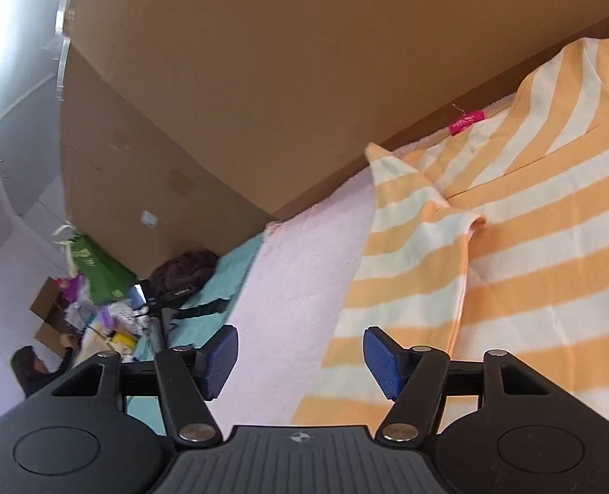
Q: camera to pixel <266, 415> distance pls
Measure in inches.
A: Looks like 11.5 inches.
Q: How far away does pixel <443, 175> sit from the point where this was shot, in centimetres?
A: Depth: 29.1 centimetres.
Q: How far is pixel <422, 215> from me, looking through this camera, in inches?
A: Its depth is about 9.8 inches.
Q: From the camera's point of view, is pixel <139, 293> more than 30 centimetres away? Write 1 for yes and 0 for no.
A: 1
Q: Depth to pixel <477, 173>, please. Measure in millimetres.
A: Maybe 255 millimetres.
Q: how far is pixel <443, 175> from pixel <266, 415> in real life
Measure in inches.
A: That's roughly 10.7 inches.
